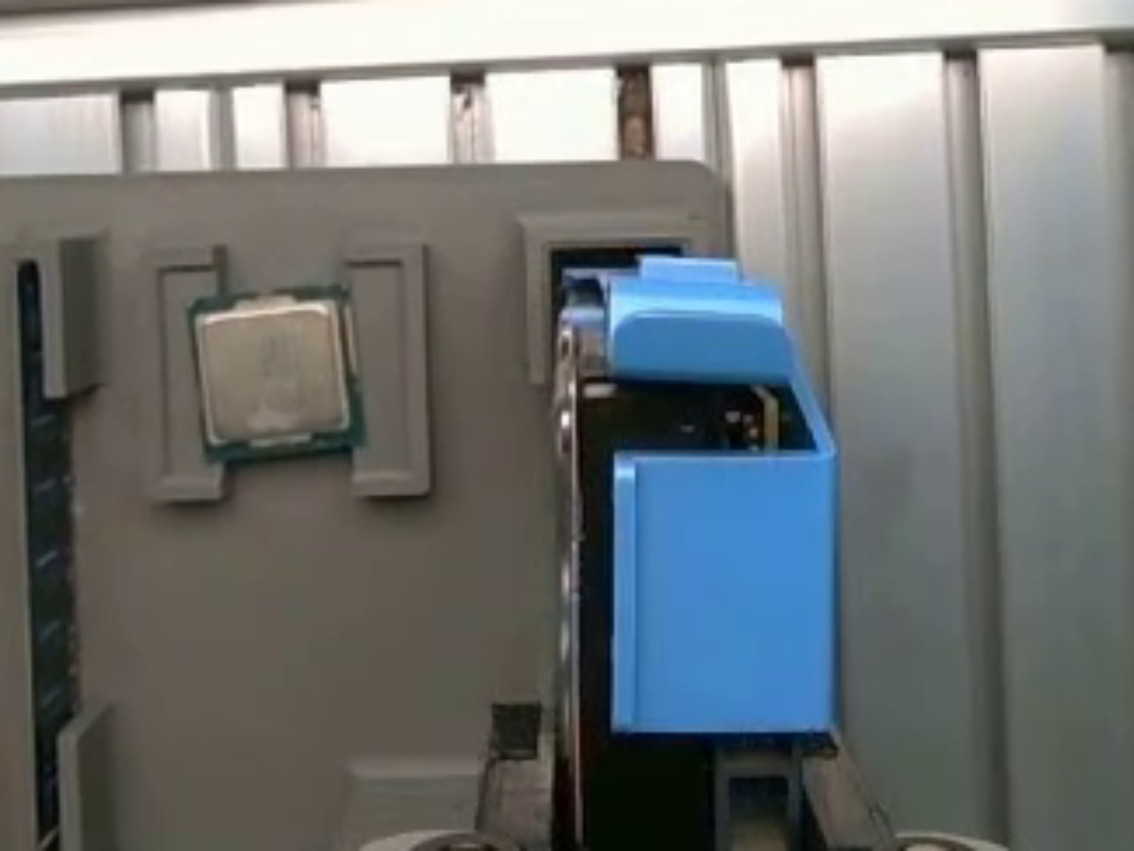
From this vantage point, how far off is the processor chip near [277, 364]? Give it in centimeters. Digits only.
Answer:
31.3
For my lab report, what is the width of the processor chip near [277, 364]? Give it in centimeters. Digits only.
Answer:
3.5
